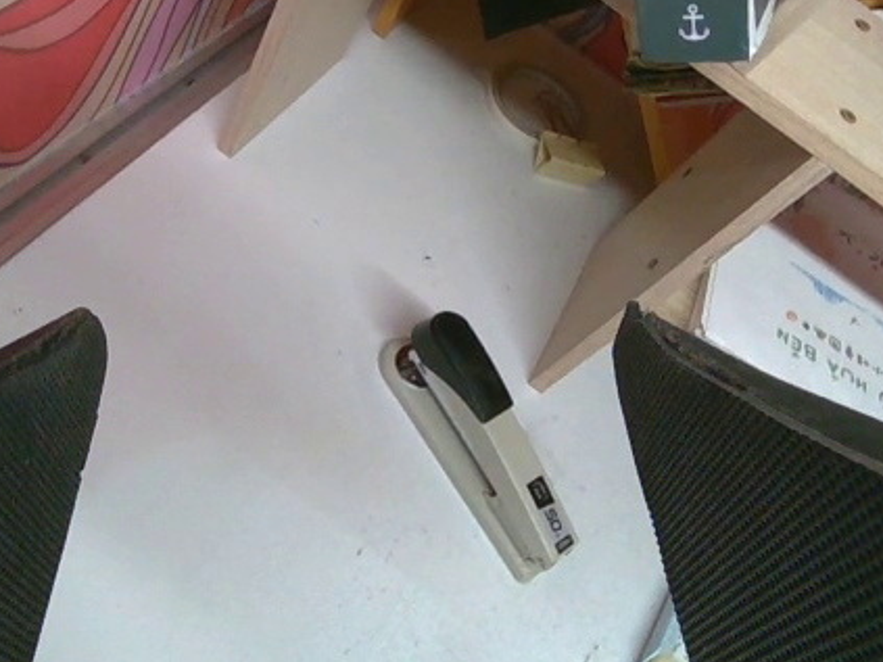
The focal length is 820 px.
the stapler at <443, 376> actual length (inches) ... 5.6
